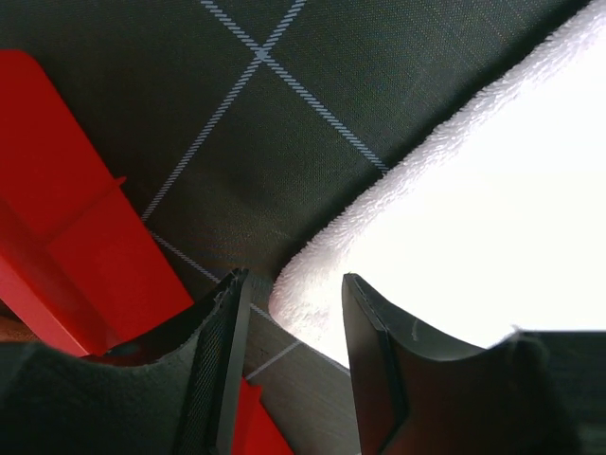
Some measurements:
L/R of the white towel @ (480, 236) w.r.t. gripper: right
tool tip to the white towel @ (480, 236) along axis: 20 mm
